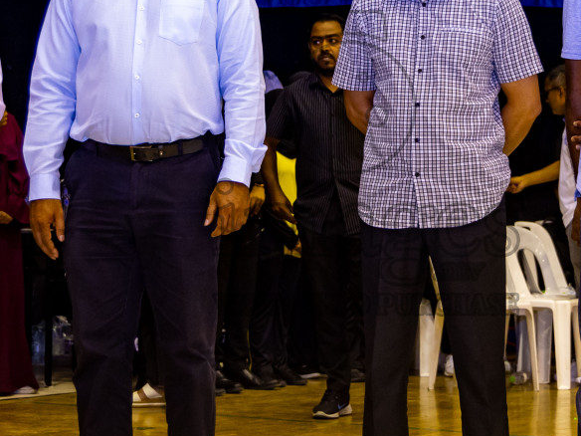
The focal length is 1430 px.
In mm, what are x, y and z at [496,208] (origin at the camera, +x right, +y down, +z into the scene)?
(533, -24, 3662)

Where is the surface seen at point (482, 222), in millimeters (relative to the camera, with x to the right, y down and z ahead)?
(491, 12, 3638)

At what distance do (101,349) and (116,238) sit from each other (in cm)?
29

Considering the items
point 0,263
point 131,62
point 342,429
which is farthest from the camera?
point 0,263

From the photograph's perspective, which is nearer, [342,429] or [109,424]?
[109,424]

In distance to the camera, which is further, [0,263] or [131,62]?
[0,263]

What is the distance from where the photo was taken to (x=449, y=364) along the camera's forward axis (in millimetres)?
8119

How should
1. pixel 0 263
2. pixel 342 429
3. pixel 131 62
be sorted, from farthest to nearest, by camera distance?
pixel 0 263 > pixel 342 429 > pixel 131 62

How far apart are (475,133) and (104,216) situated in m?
0.98

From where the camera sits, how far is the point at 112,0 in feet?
12.2

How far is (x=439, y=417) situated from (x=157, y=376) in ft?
5.08

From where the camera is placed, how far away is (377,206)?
373 cm

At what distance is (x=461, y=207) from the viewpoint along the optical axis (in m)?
3.61

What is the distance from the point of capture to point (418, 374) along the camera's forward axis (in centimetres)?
807

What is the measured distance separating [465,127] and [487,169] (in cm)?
12

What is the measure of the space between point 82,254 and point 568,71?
4.52 feet

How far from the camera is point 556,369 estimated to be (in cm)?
768

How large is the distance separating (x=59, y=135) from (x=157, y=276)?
1.54 ft

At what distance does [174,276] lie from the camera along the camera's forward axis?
12.1 ft

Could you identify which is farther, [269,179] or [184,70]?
[269,179]

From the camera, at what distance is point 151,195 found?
366 centimetres

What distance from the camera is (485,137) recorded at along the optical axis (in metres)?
3.66

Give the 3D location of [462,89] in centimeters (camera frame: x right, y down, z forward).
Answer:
(44, -33, 365)
